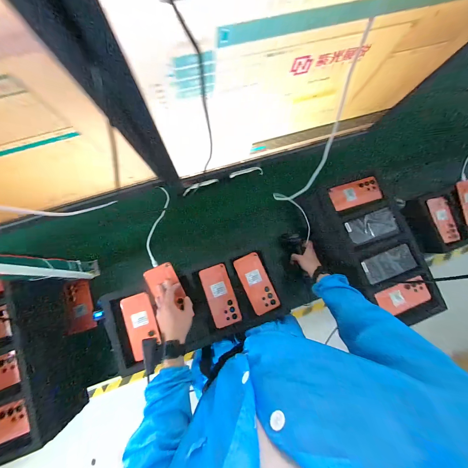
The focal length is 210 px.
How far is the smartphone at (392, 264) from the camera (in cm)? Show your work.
Opposite edges: (365, 274), (412, 255)
Actual size parallel to the image plane: about 15.6 cm
Size in the image = sqrt((412 - 365)^2 + (274 - 255)^2) = 51 px
Distance = focal length * actual size / size in the image = 210 * 15.6 / 51 = 64.2 cm
